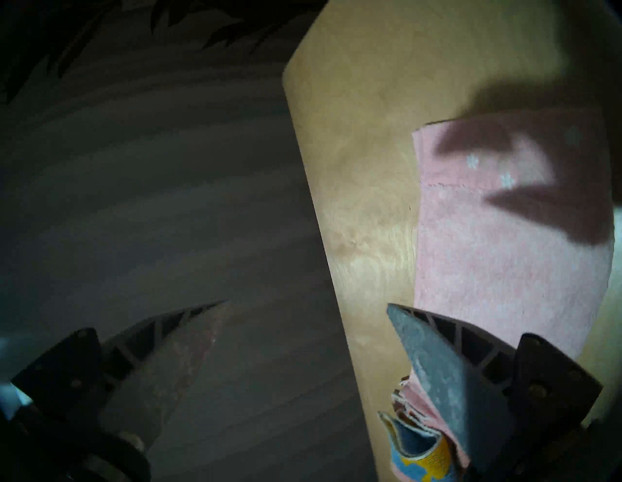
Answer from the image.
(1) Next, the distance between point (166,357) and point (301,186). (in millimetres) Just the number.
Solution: 958
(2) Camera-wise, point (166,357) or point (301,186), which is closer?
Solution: point (166,357)
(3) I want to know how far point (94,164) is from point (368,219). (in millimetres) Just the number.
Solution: 907
